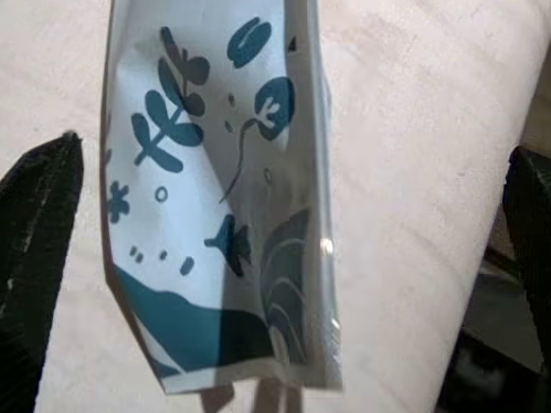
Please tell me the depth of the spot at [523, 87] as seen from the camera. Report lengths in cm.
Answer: 31.0 cm.
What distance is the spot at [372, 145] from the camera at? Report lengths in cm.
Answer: 26.8 cm.
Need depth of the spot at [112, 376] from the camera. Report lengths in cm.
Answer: 20.6 cm.
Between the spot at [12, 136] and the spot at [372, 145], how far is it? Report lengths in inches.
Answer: 5.0 in.
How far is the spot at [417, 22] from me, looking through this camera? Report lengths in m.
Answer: 0.296 m.
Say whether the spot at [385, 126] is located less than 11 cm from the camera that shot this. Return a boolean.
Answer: False
